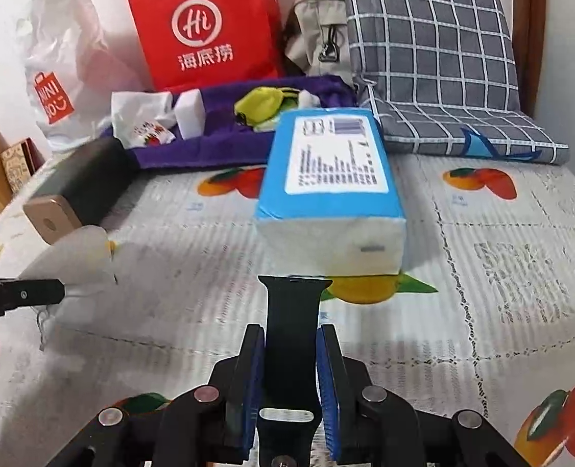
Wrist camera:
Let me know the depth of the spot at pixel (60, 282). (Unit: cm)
Roughly 18.7 cm.

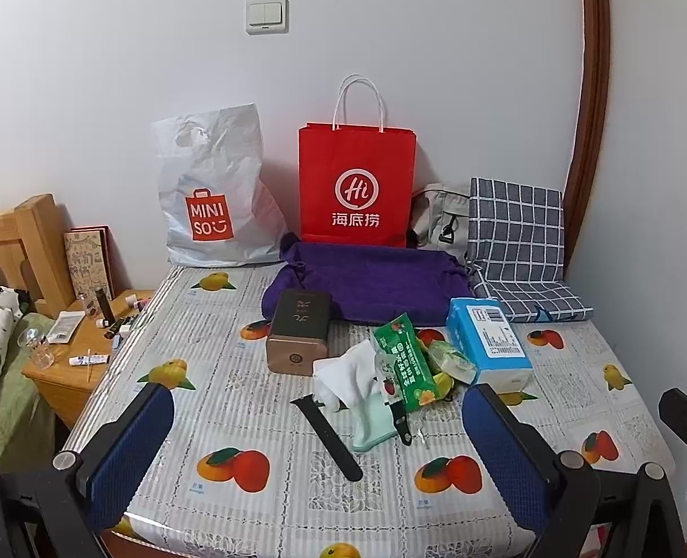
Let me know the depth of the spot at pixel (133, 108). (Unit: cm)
Roughly 64.8 cm.

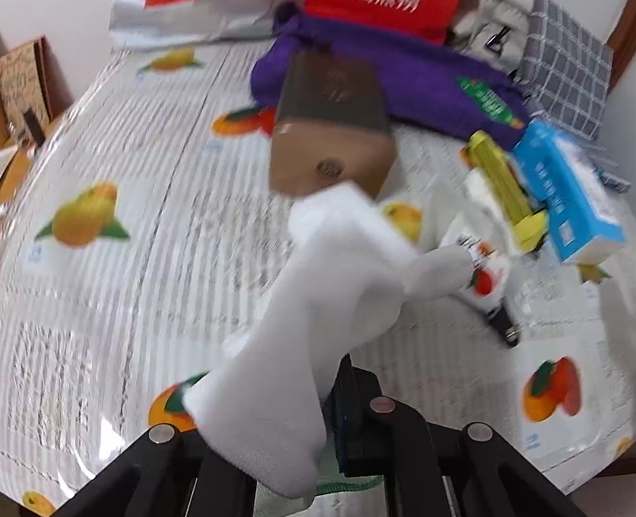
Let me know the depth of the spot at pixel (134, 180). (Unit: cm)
Roughly 21.8 cm.

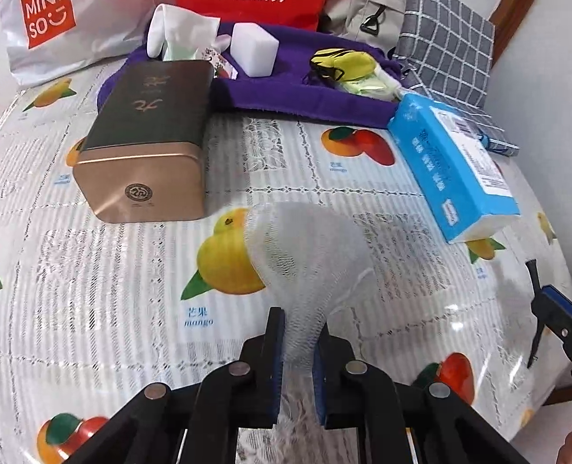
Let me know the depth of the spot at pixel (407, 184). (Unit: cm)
Roughly 25.1 cm.

